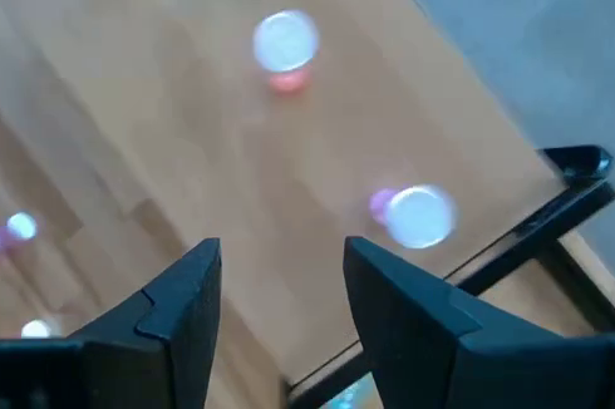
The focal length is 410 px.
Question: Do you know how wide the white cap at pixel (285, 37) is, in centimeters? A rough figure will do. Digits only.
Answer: 3

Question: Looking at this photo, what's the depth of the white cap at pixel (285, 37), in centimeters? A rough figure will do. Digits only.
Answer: 18

